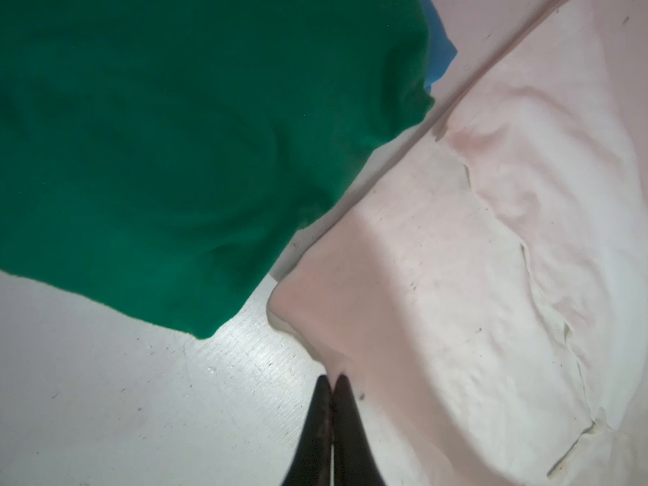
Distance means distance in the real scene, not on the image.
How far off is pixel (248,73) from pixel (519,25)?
It's about 17.9 cm.
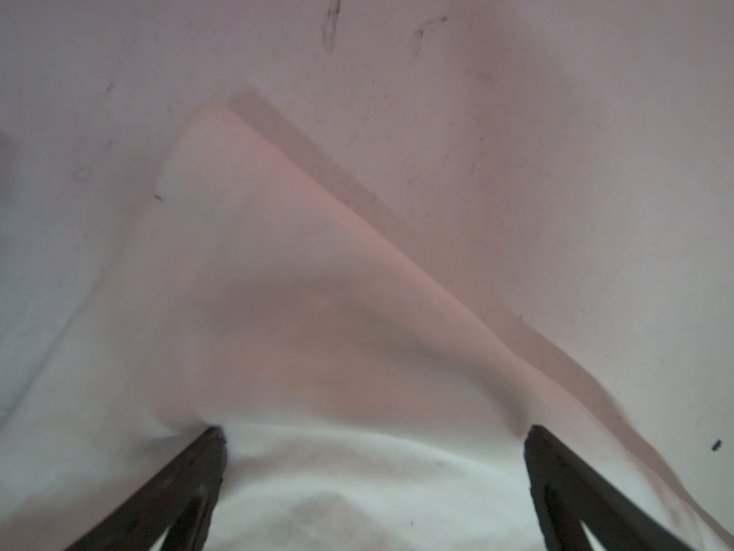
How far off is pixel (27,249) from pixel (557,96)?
It's about 16.1 cm.
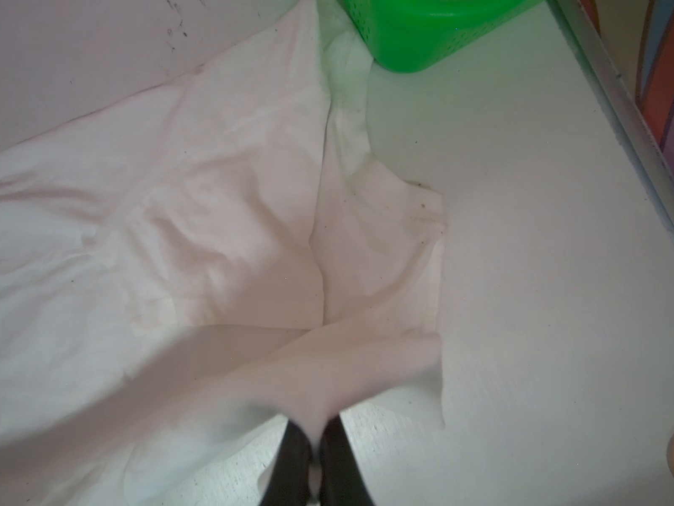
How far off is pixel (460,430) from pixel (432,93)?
It's about 26.0 cm.
